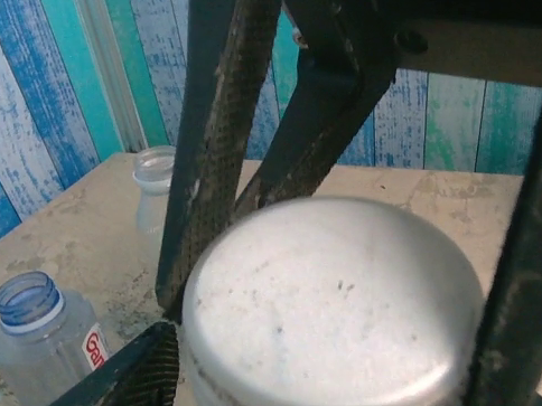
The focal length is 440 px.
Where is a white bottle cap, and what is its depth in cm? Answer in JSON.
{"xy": [333, 308], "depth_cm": 5.8}
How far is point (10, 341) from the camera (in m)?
0.232
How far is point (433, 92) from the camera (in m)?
0.657
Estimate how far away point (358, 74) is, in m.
0.107
